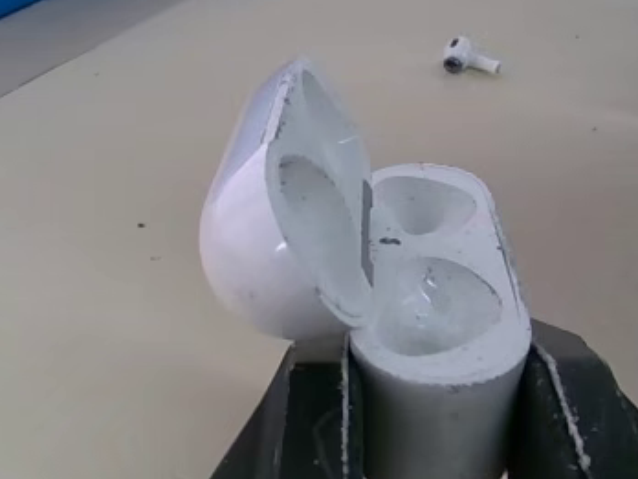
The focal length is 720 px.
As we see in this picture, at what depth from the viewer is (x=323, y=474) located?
6.2cm

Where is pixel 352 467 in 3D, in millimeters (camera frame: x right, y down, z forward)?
(3, 20, 63)

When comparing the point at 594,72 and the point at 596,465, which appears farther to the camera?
the point at 594,72

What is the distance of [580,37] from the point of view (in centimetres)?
37.3

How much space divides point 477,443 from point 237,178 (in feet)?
0.125

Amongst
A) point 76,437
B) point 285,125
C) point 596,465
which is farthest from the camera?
point 76,437

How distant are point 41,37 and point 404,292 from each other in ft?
1.183

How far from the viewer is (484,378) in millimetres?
71

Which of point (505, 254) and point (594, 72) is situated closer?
point (505, 254)

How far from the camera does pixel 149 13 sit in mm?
422

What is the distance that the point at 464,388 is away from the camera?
0.232ft

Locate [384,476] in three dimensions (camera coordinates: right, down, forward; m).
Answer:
(0.008, 0.028, 0.082)

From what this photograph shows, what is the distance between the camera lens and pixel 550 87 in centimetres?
32.6

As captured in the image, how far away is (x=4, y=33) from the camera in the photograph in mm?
398

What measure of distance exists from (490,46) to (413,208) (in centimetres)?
27.8

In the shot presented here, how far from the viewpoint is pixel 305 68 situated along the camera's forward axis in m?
0.102

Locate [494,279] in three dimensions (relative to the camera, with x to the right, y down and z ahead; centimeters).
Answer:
(2.1, 0.5, 8.7)

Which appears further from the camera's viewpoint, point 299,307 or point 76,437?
point 76,437

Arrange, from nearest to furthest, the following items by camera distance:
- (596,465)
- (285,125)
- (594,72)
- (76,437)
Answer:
(596,465)
(285,125)
(76,437)
(594,72)

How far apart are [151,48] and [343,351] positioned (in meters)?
0.333

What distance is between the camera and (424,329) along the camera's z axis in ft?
0.271

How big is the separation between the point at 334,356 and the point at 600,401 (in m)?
0.027

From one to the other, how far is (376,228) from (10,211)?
7.54 inches
